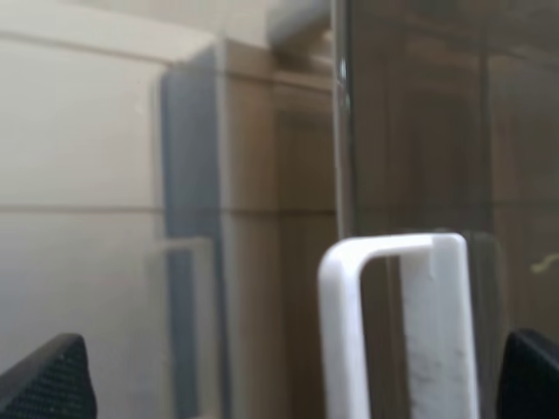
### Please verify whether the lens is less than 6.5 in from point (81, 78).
no

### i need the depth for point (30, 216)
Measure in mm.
Somewhere near 289 mm.

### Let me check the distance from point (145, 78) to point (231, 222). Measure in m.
approx 0.102 m

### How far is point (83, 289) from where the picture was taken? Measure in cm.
It's about 30.5 cm away.

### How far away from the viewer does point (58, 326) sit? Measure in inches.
Looks like 11.7 in.

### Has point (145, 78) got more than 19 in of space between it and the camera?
no

